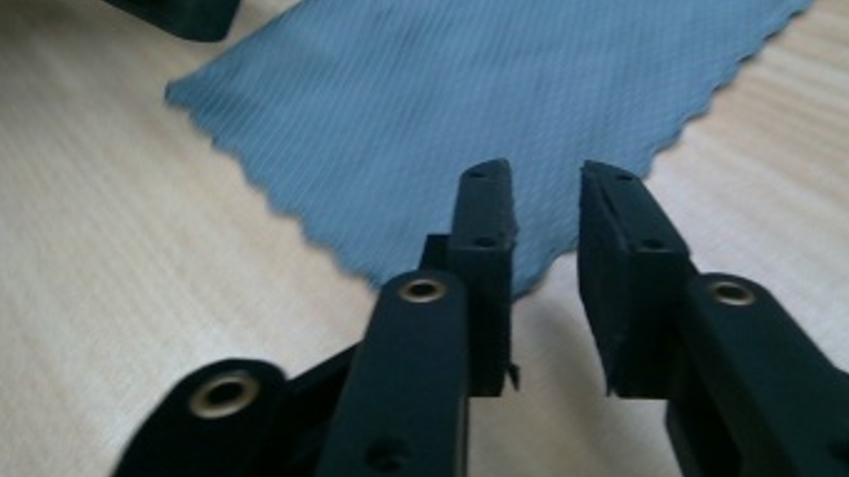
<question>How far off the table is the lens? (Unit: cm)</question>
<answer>Roughly 12.0 cm</answer>
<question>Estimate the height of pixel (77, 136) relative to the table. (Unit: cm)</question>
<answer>Roughly 0.0 cm</answer>
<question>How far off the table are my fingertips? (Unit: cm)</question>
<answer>Roughly 2.1 cm</answer>
